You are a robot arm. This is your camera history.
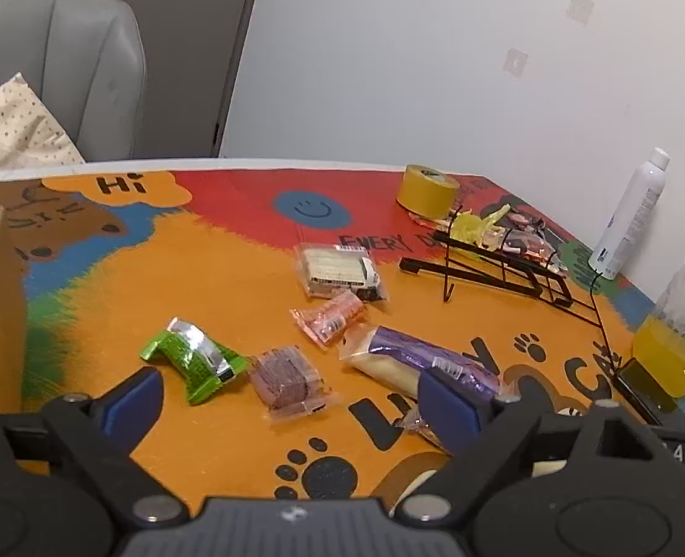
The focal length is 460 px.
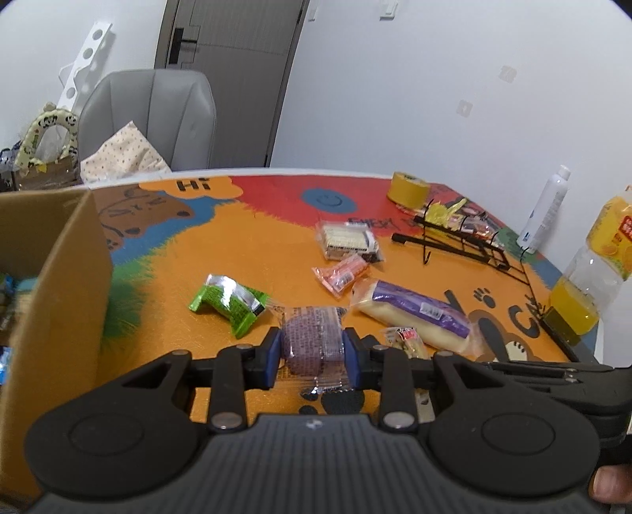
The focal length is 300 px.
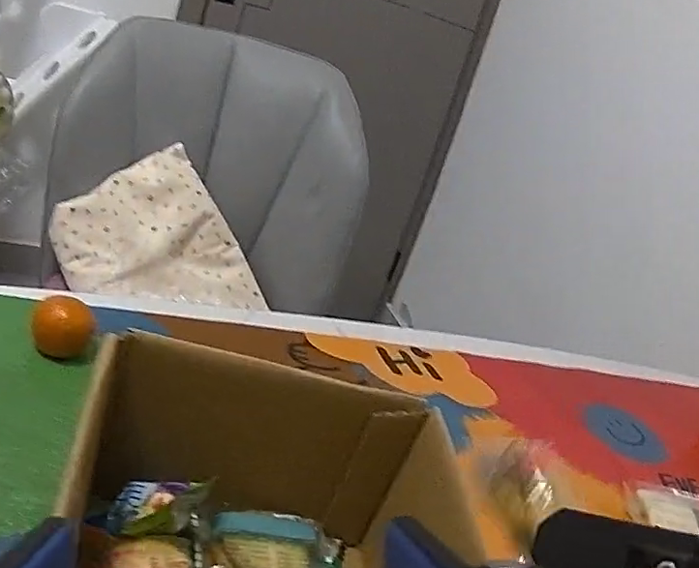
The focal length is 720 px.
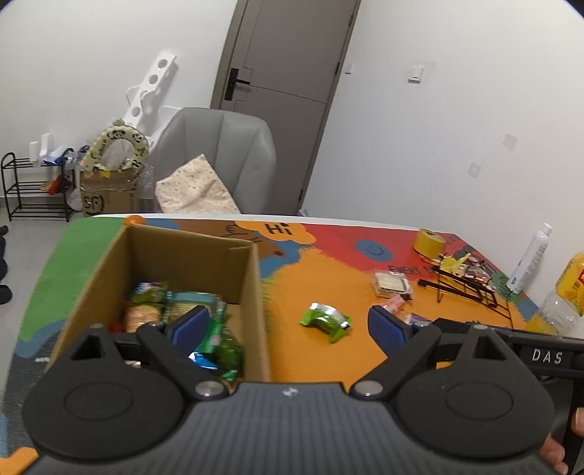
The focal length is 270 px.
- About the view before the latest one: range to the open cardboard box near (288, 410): 13.1 inches
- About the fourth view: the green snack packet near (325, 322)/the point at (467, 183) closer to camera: the green snack packet near (325, 322)
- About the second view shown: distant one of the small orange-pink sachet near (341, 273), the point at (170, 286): the small orange-pink sachet near (341, 273)
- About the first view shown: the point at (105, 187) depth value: 17.4 inches
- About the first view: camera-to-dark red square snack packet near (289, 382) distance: 10.9 inches
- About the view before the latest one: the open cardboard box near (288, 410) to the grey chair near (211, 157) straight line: 33.0 inches
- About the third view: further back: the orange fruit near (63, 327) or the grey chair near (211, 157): the grey chair
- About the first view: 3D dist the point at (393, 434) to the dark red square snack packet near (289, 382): 3.3 inches
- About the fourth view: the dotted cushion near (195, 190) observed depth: 37.9 inches
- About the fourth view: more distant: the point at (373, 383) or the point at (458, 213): the point at (458, 213)
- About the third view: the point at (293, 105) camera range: 43.3 inches
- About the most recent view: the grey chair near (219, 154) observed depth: 40.7 inches
